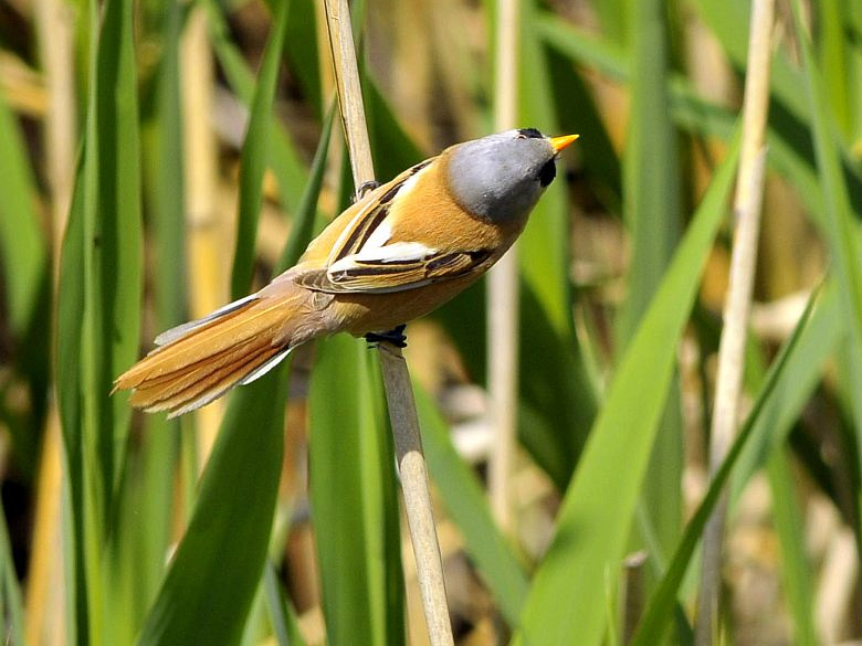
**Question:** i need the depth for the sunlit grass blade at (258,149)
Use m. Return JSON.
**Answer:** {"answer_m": 0.477}

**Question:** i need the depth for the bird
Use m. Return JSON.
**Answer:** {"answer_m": 0.496}

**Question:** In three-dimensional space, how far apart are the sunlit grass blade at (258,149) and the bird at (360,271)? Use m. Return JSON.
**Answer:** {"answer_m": 0.043}

